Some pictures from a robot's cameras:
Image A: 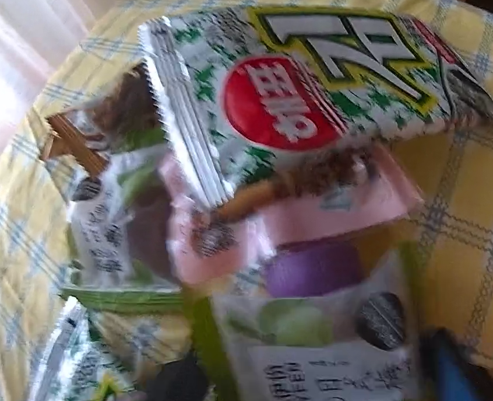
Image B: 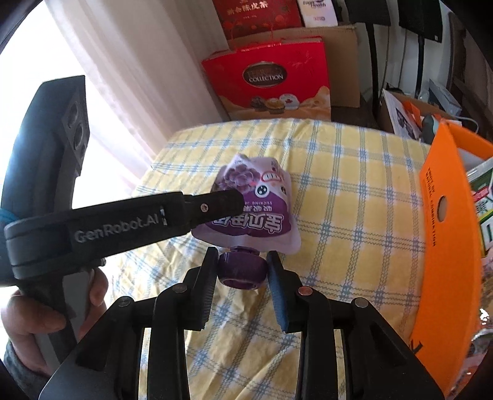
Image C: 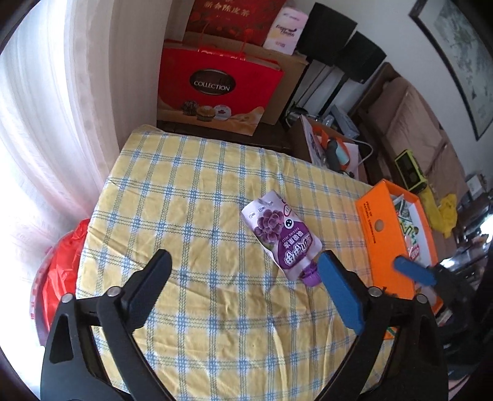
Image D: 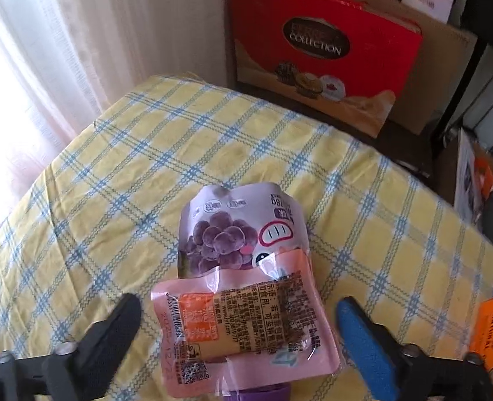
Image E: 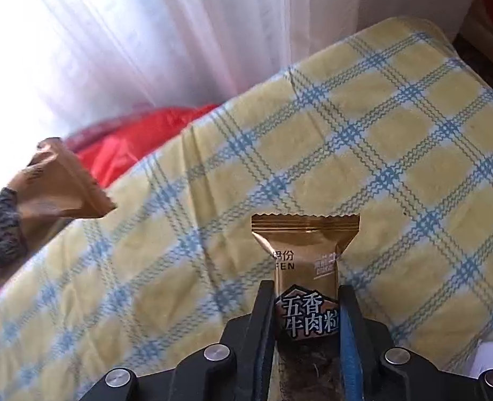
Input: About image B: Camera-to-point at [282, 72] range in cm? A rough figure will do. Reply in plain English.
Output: From the lens, the point at [282, 72] is about 37 centimeters away.
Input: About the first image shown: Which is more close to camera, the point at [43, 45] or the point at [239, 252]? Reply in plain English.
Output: Measured from the camera, the closer of the point at [43, 45] and the point at [239, 252] is the point at [239, 252].
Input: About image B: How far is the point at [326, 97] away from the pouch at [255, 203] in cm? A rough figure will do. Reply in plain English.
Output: The real-world distance between the point at [326, 97] and the pouch at [255, 203] is approximately 42 centimeters.
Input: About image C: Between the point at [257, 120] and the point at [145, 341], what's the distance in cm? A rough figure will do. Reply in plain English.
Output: Measured point to point, the point at [257, 120] and the point at [145, 341] are 56 centimeters apart.
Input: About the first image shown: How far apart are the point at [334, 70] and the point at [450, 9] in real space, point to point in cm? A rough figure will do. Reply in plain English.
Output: A straight line from the point at [334, 70] to the point at [450, 9] would be 12 centimeters long.
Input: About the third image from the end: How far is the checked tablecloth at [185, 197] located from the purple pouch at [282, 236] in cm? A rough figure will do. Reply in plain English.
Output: The distance from the checked tablecloth at [185, 197] to the purple pouch at [282, 236] is 12 centimeters.
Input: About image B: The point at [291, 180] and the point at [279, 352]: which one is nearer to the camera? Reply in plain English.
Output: Depth-wise, of the point at [291, 180] and the point at [279, 352], the nearer is the point at [279, 352].
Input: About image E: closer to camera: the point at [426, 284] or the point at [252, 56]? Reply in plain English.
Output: Of the point at [426, 284] and the point at [252, 56], the shallower in depth is the point at [426, 284].
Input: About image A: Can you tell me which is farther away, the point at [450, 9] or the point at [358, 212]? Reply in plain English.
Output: Given the point at [450, 9] and the point at [358, 212], the farther one from the lens is the point at [450, 9].
